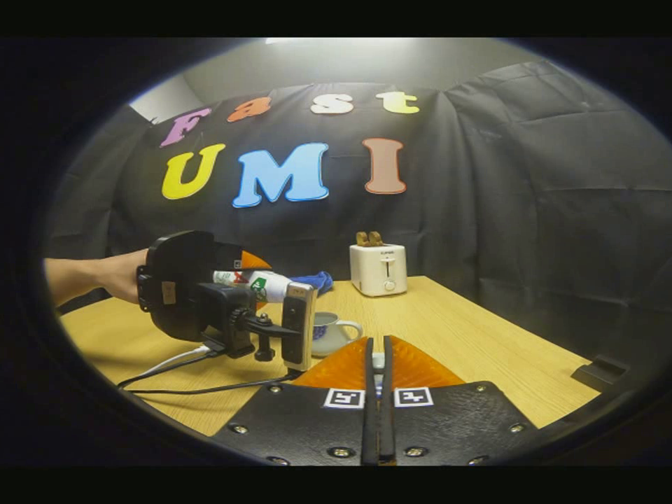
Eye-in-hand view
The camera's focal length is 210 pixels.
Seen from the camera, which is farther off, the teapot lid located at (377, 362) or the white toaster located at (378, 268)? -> The white toaster.
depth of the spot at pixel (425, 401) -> 2.0in.
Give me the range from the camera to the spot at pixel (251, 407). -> 1.9in.
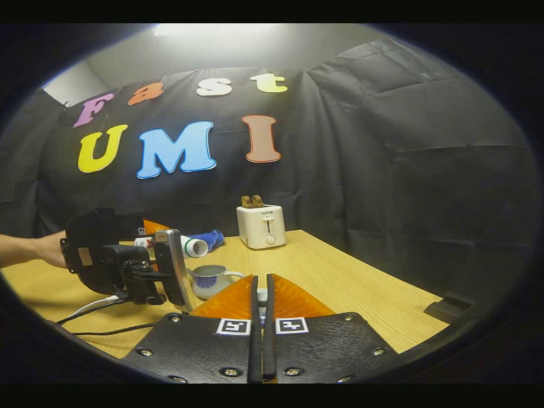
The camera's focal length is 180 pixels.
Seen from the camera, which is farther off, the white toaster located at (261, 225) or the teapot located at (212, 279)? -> The white toaster.
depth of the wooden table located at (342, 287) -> 11.6in.
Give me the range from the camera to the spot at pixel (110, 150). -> 20.5in.
